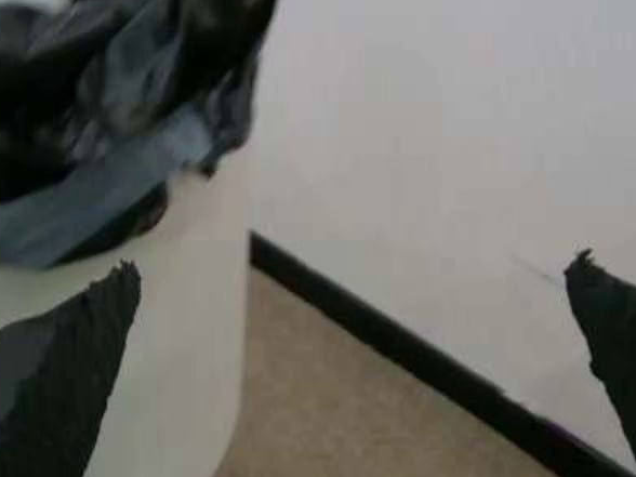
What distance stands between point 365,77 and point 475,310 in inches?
12.02

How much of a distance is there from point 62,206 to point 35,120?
0.083ft

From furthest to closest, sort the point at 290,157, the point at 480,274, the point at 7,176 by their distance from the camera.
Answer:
the point at 290,157, the point at 480,274, the point at 7,176

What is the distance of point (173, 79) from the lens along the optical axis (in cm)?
16.9

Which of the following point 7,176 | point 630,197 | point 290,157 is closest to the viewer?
point 7,176

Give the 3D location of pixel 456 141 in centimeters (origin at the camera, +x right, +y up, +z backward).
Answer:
(19.2, 9.9, -73.2)

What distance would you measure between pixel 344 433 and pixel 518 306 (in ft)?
0.915

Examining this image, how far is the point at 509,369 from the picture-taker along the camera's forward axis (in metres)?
0.758

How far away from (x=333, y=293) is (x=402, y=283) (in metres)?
0.133

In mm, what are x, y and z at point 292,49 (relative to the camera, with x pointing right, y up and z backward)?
(-39, 224, -854)

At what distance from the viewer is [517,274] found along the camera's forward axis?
2.367 feet

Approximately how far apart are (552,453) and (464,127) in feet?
1.219

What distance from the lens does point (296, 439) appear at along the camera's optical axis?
0.717 meters

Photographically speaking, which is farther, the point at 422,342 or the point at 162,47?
the point at 422,342

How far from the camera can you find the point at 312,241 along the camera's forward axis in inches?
36.09

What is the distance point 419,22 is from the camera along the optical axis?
0.729 m

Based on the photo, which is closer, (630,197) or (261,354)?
(630,197)

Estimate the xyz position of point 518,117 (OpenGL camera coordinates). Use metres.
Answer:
(0.256, 0.115, -0.679)

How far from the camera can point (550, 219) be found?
68.4 cm

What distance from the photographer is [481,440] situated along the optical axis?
2.516ft

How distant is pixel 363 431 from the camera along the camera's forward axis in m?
0.748

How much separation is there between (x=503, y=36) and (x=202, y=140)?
579mm

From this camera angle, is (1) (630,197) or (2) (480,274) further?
(2) (480,274)
